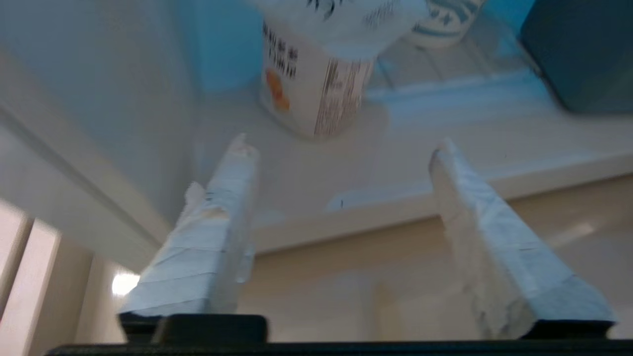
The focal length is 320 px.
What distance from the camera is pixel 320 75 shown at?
0.403 feet

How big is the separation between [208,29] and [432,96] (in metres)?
0.131

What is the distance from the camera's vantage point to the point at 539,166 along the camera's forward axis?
0.157m

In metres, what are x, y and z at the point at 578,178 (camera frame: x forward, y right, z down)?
(0.175, 0.145, 0.000)

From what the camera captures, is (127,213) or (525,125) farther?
(525,125)

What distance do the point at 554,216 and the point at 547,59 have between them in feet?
0.309

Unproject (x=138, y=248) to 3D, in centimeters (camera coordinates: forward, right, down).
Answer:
(11.4, -6.3, 2.5)

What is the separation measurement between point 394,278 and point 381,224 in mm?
36

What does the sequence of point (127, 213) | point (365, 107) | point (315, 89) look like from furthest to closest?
1. point (365, 107)
2. point (315, 89)
3. point (127, 213)

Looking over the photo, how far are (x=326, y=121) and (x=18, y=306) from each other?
15.9 centimetres

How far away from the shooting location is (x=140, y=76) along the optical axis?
10.3 centimetres

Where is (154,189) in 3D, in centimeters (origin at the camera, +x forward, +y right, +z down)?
(10.5, -5.3, 0.4)

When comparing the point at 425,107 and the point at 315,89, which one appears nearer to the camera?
the point at 315,89

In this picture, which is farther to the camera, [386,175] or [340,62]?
[386,175]

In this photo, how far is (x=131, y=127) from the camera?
9.7 cm

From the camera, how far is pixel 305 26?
0.111 meters

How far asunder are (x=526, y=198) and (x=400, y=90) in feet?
0.363

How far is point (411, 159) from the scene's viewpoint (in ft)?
0.509

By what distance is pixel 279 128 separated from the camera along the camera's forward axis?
15.8 centimetres

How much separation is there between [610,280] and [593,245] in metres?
0.020

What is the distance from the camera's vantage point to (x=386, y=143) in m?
0.158

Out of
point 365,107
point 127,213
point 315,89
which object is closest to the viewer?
point 127,213

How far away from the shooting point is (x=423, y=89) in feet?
0.574
